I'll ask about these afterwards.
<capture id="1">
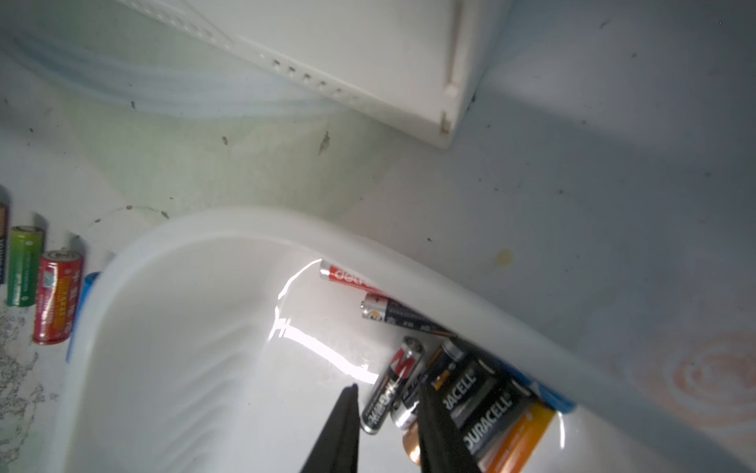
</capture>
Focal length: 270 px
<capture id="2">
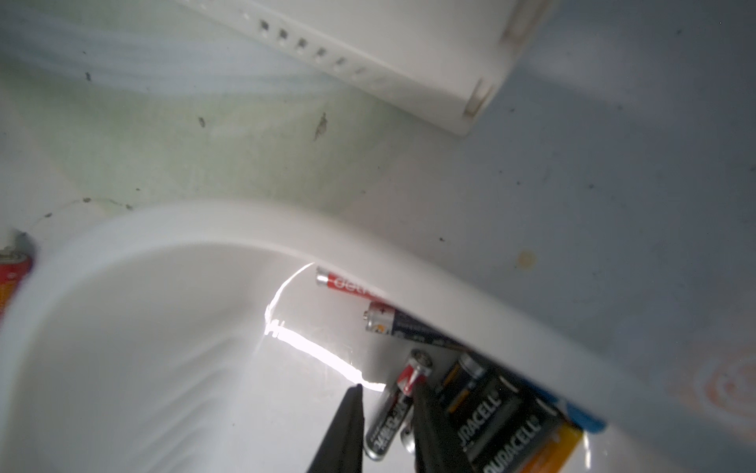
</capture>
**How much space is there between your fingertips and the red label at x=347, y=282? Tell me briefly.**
Something like 3.9 centimeters.

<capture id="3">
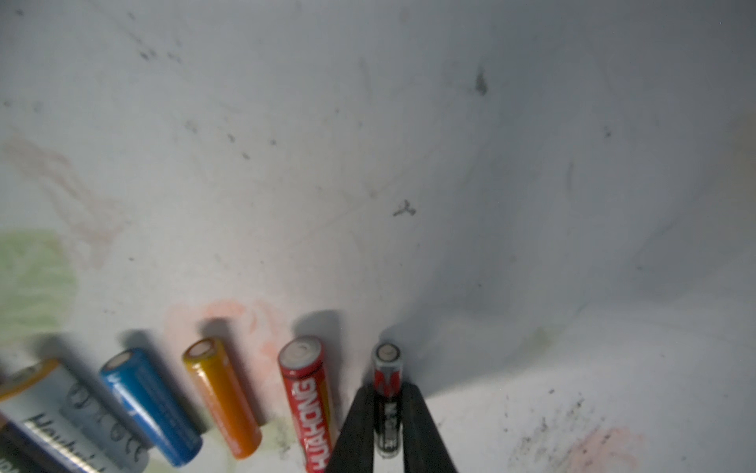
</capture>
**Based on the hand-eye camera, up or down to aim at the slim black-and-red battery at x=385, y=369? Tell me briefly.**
The answer is up.

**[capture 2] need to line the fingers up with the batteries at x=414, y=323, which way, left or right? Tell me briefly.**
My answer: right.

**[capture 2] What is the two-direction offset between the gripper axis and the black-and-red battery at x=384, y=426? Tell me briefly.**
That's 0.1 centimeters right and 1.7 centimeters down.

